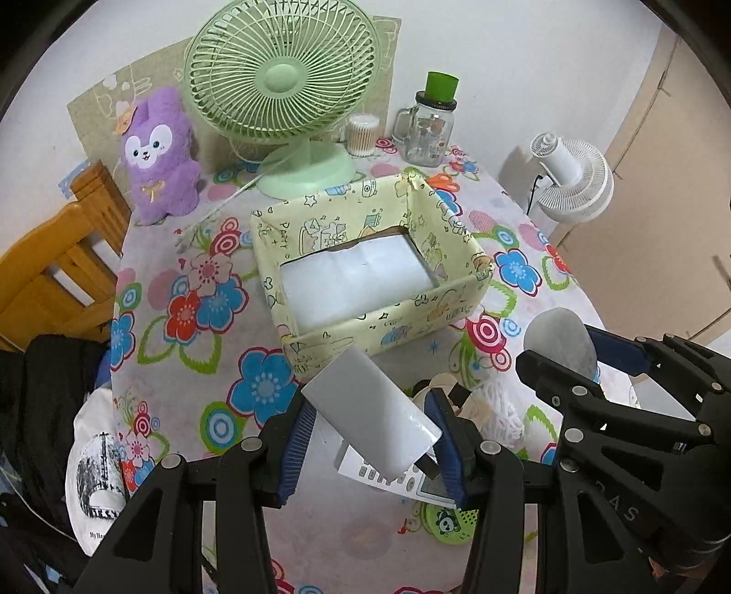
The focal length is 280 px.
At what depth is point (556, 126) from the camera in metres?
0.616

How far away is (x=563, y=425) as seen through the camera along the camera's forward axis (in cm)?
8.0

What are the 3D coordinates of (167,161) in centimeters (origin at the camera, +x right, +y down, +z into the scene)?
(-30.4, -23.9, 29.2)

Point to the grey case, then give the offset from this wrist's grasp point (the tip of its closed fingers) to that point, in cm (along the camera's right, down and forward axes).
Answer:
[560,341], offset (10.1, -2.3, -0.8)

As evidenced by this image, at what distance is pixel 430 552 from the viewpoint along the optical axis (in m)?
0.204

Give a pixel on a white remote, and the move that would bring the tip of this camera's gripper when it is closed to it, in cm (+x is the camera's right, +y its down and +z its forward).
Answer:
(393, 478), offset (0.9, 1.9, -4.7)

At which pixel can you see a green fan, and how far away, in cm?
[283,87], 20.3 cm

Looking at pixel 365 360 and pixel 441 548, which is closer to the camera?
pixel 365 360

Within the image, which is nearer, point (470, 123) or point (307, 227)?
point (307, 227)

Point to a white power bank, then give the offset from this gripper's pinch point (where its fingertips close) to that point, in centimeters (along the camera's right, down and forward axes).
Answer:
(370, 411), offset (0.1, -0.5, -4.3)

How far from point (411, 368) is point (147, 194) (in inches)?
18.42

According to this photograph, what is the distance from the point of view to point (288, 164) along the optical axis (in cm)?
40.2

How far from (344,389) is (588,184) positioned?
0.856 metres

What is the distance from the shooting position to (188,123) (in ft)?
0.937

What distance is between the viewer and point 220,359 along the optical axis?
0.278 m

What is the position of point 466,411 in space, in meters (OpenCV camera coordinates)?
(0.092, 0.086, 0.241)

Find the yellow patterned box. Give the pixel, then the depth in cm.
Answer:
[379, 329], 22.5 cm

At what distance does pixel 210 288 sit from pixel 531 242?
0.493m

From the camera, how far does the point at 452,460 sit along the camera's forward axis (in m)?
0.073

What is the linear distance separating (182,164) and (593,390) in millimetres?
526

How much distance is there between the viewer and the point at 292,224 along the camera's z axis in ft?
0.899

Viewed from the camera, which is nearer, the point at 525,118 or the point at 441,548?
the point at 441,548
